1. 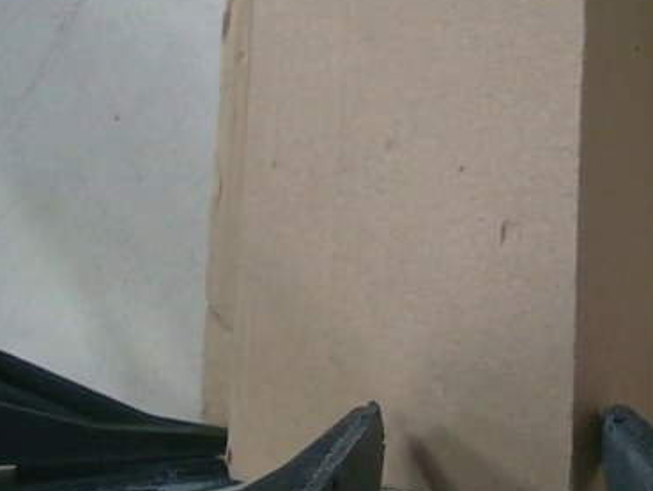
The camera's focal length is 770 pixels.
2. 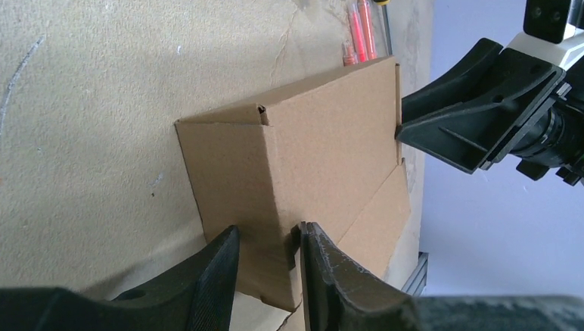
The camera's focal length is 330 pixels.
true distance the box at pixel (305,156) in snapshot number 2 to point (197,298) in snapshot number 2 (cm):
8.1
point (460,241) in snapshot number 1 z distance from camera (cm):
15.3
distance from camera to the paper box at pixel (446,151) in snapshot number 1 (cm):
15.8
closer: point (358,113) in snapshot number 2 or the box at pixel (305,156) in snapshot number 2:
box at pixel (305,156) in snapshot number 2
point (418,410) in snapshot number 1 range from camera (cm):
15.5
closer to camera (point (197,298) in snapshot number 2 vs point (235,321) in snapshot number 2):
point (197,298) in snapshot number 2
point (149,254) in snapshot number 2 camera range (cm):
13.9
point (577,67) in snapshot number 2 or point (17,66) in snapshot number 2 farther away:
point (577,67) in snapshot number 2
